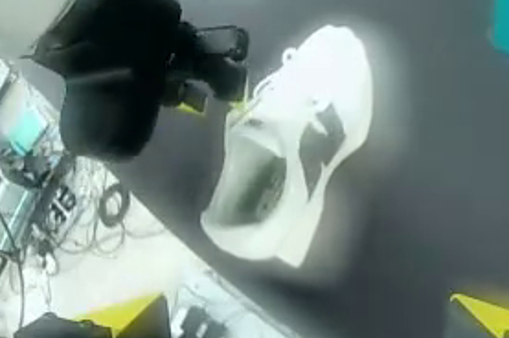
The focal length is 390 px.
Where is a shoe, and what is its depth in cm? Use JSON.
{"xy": [307, 114], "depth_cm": 35.2}
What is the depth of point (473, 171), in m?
0.38
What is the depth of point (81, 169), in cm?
171.1
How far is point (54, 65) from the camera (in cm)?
19.0
